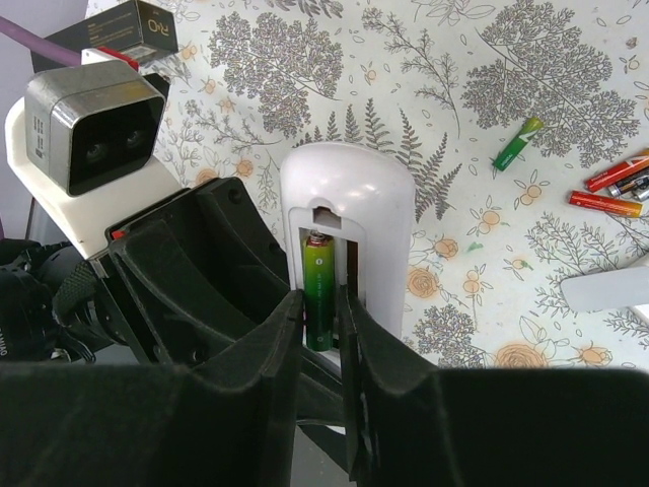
The depth of the surface at x=564, y=48 minus the depth of the surface at x=140, y=315 comes out to 101 millimetres.
From the viewpoint, the surface at x=521, y=133 is farther than the surface at x=229, y=211 by approximately 105 millimetres.
The surface at x=87, y=225 lies at a distance from the surface at x=140, y=315 of about 43 millimetres.
The distance from the camera to the surface at x=424, y=240 is 349 millimetres.
